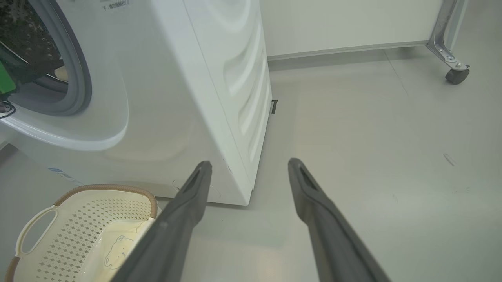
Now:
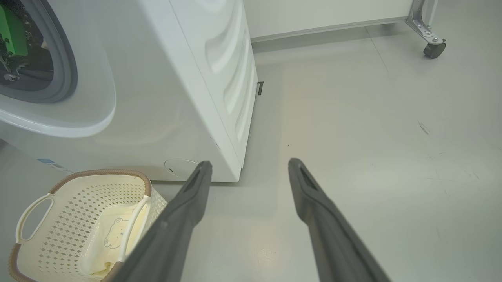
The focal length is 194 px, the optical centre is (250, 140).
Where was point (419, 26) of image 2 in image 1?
[440, 50]
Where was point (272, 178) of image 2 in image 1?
[284, 203]
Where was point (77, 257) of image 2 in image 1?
[75, 273]
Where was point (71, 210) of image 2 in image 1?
[75, 223]
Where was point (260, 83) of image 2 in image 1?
[274, 101]
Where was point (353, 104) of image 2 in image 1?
[372, 129]
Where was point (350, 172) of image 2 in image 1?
[369, 203]
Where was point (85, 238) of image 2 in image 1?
[86, 253]
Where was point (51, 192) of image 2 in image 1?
[56, 204]
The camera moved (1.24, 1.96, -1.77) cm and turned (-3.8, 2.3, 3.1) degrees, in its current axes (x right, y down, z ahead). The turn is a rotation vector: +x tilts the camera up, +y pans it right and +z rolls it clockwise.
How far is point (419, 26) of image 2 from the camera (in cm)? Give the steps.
In image 1: (440, 50)
Lens distortion: too large to triangulate
Estimated depth ≈ 63.1 cm
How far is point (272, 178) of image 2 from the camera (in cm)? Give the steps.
In image 1: (284, 203)
Lens distortion: small
Corrected for the turn = (284, 203) rotated by (3.8, -2.3, -3.1) degrees = (278, 187)
Disparity in y = 187 - 178 = 9 px, too small to triangulate
Estimated depth ≈ 48.0 cm
